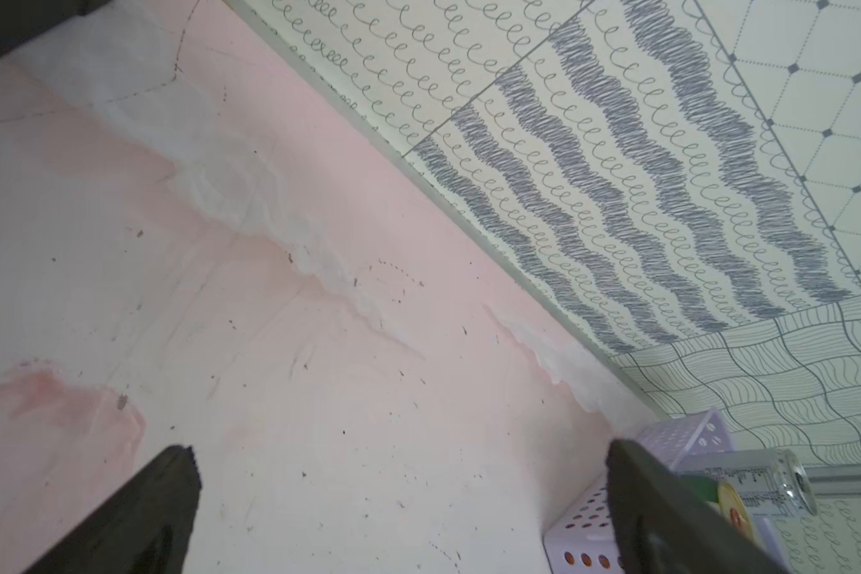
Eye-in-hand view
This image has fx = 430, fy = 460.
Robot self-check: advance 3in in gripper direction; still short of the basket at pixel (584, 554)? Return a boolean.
true

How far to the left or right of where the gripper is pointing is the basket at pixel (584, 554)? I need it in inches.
5.7in to the right

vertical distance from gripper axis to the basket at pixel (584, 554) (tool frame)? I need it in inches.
11.0in down

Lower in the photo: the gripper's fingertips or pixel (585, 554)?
pixel (585, 554)

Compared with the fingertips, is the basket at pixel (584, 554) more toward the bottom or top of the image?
bottom

